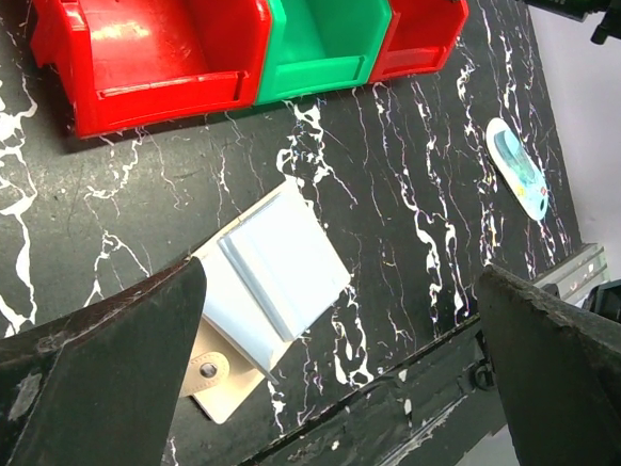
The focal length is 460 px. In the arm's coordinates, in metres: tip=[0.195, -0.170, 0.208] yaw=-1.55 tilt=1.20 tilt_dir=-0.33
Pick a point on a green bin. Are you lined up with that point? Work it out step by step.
Green bin: pixel (329, 6)
Spot straight below the gripper: (137, 286)
Error right in the picture ≈ 0.129 m
Error up in the picture ≈ 0.243 m
Picture right, in the arm's axes = (cos(yaw), sin(yaw)) = (cos(-1.55), sin(-1.55)) = (0.021, -1.000)
Picture up, in the arm's axes = (-sin(yaw), cos(yaw)) = (1.000, 0.021)
Move = error right × picture right + error up × picture up = 0.129 × (0.021, -1.000) + 0.243 × (1.000, 0.021) = (0.246, -0.124) m
Target = tip + move = (0.195, -0.170) + (0.246, -0.124) = (0.441, -0.294) m
Length of the move = √(0.246² + (-0.124)²) = 0.275 m
Lined up (within 0.02 m)? 0.275 ≥ 0.02, so no
